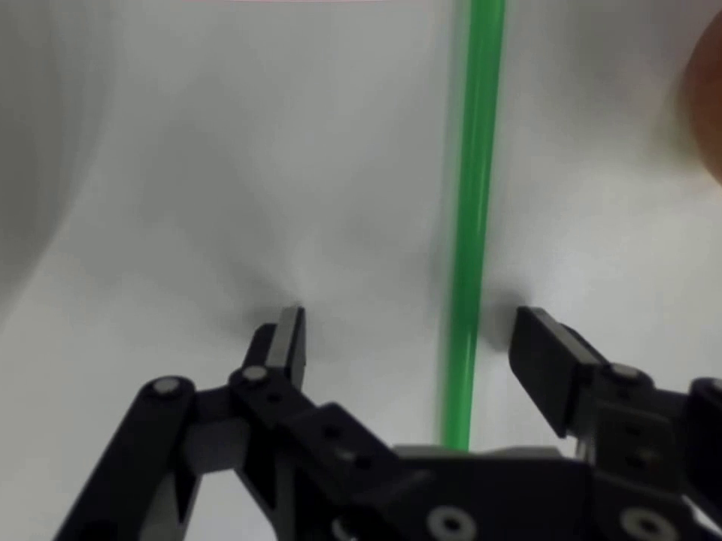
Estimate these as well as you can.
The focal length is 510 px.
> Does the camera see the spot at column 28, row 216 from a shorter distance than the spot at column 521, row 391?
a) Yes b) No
a
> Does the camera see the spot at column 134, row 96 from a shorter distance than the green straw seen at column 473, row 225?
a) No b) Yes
b
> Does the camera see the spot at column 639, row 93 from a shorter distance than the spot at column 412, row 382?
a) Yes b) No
a
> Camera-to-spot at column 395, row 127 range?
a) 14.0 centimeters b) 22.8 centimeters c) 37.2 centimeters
a
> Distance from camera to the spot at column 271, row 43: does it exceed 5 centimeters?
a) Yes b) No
a
